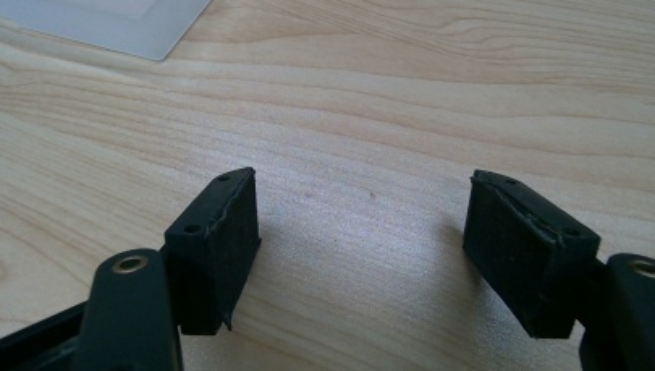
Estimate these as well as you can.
Relative to the camera, the surface at (86, 68) sits at a depth of 142 mm.
From the look of it, the surface at (421, 258) is 105 mm from the camera.
The surface at (498, 203) and the surface at (196, 80) sit about 118 mm from each other.
Weighing the surface at (327, 357) against the surface at (437, 18) for camera distance, the nearer is the surface at (327, 357).
The camera sees the surface at (102, 190) at a depth of 117 mm.
The surface at (498, 203) is at a depth of 78 mm.
Measured from the camera, the surface at (196, 80) is 139 mm away.
